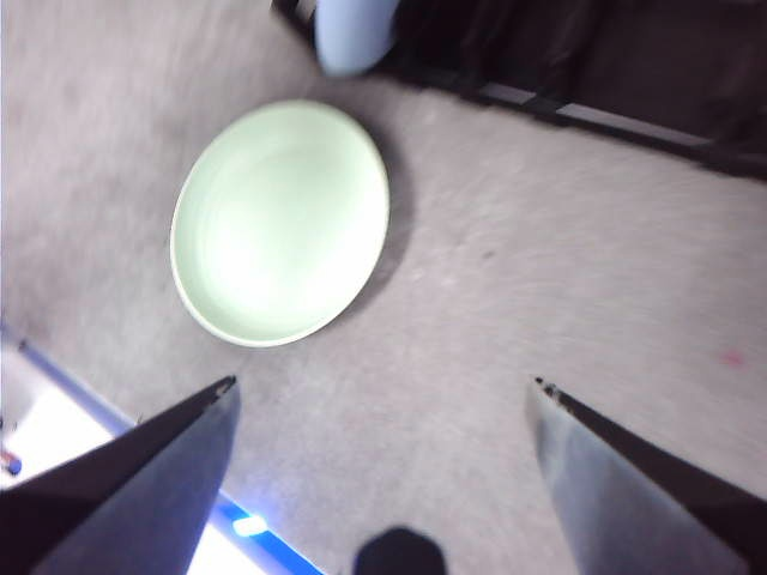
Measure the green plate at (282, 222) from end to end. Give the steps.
Actual size ≈ 20.0 cm
Edge pixels: (216, 336), (343, 112)
Size in pixels = √((343 − 216)² + (336 − 112)²) = 257 px
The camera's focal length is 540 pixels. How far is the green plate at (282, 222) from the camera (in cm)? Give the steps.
Distance = focal length × actual size ÷ size in pixels = 540 × 20.0 ÷ 257 = 42.0 cm
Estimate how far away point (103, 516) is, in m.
0.076
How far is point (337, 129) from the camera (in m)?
0.423
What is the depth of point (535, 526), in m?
0.338
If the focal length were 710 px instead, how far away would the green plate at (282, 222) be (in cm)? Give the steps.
Distance = focal length × actual size ÷ size in pixels = 710 × 20.0 ÷ 257 = 55.3 cm
